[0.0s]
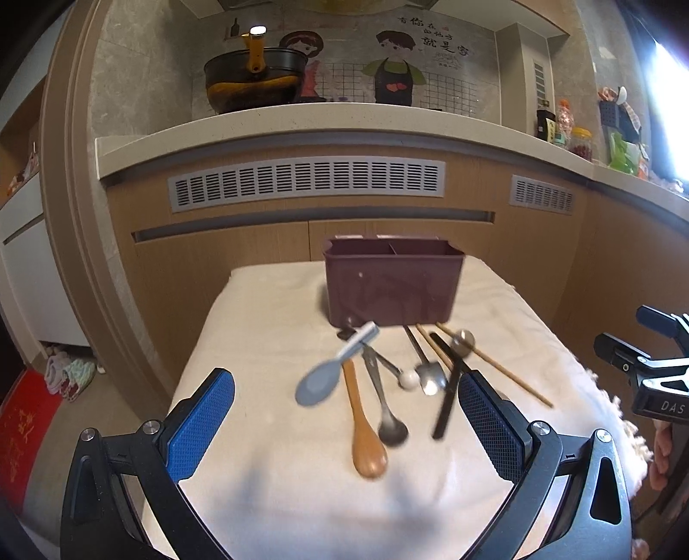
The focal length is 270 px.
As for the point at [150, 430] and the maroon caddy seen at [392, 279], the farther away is the maroon caddy seen at [392, 279].
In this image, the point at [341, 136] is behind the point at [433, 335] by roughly 10 cm.
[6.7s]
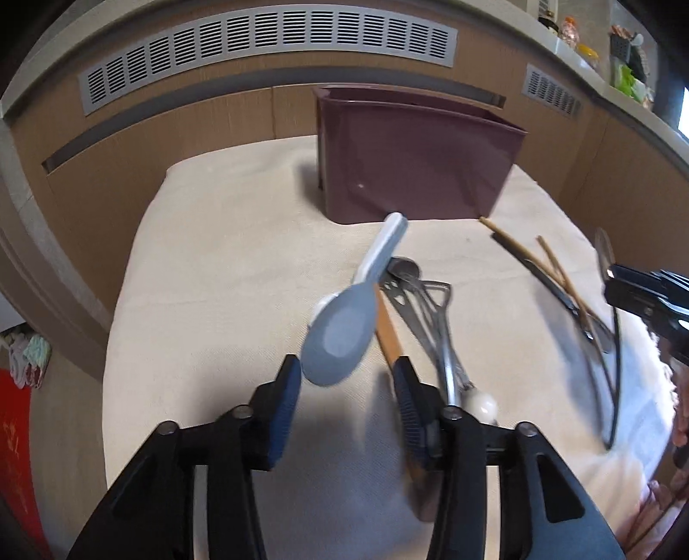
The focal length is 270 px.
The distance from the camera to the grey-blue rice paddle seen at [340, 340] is 14 cm.
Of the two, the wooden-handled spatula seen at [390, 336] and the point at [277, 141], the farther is the point at [277, 141].
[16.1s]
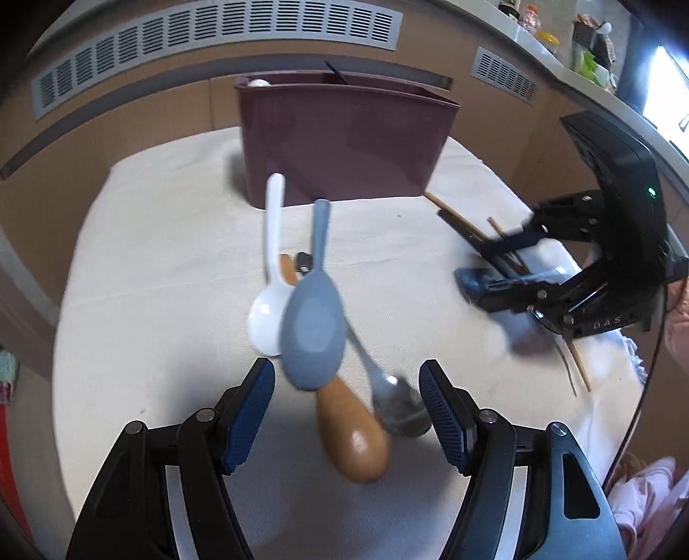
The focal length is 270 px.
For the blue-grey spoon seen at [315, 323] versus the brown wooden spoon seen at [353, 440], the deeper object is the blue-grey spoon.
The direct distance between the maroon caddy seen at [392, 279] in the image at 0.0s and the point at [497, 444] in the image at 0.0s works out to 27 cm.
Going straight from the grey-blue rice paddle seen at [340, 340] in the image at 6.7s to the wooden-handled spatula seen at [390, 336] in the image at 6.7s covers 3 cm.
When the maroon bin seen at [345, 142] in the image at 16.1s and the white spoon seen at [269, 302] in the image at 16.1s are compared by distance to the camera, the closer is the white spoon.
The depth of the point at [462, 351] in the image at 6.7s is 15 cm.
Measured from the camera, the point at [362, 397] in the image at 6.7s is 13 cm away.
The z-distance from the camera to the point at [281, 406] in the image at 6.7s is 8 cm.
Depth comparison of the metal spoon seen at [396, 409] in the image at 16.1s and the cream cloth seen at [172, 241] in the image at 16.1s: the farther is the cream cloth.
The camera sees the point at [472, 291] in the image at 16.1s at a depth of 18 cm.
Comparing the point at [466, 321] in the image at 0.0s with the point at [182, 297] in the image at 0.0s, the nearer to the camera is the point at [466, 321] in the image at 0.0s.
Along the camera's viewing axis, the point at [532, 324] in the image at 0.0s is 34 cm out.
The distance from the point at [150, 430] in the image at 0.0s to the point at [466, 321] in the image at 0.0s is 40 cm.
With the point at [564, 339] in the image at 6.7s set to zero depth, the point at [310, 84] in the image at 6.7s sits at 14 cm.
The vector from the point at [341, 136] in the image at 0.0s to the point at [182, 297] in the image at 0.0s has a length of 52 cm.
